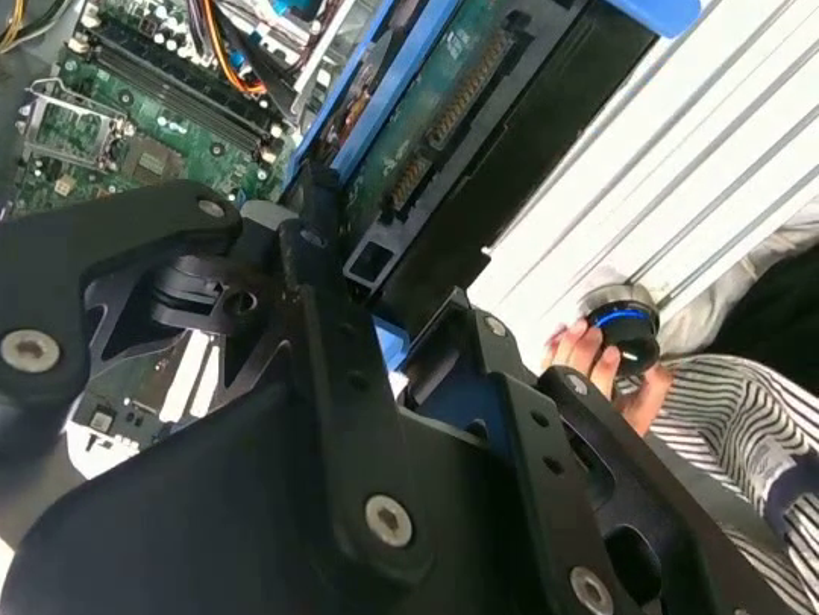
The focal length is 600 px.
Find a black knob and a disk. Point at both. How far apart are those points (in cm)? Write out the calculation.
Black knob: at (624, 322), depth ≈ 49.4 cm
Disk: at (455, 79), depth ≈ 11.1 cm
Offset in the image plane ≈ 23.5 cm
Depth offset = 49.4 - 11.1 = 38.3 cm
Total distance = sqrt(offset in the image plane^2 + depth offset^2) = sqrt(23.5^2 + 38.3^2) = 44.9 cm
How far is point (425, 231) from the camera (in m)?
0.119
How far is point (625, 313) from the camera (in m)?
0.498
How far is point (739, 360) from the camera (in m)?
0.704
